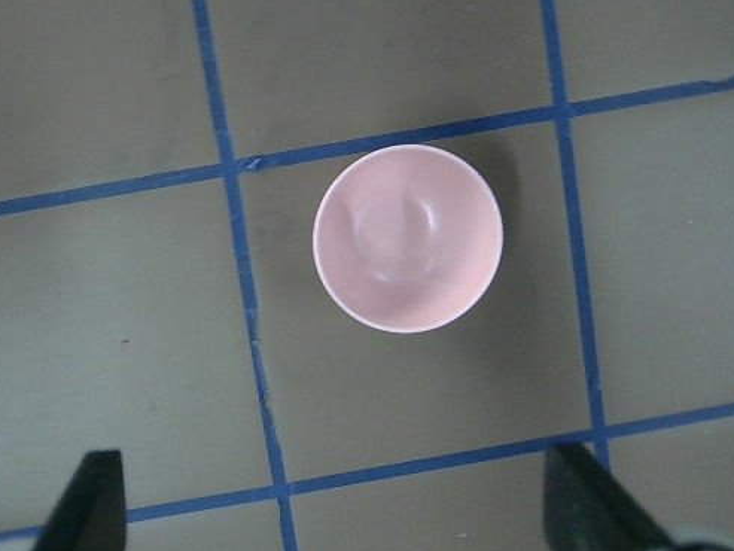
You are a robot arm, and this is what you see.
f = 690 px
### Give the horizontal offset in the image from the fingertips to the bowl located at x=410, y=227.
For the bowl located at x=410, y=227: 0.077 m right.

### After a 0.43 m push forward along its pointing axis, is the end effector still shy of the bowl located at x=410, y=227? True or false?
false

